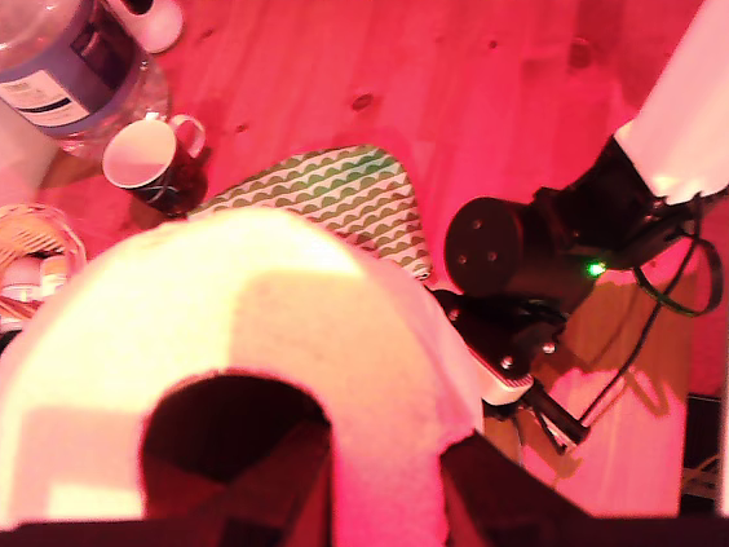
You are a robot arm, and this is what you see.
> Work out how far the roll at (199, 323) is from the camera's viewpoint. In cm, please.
around 10.3cm
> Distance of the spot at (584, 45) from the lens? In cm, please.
around 61.5cm
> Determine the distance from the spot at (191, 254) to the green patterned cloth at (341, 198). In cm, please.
around 48.3cm
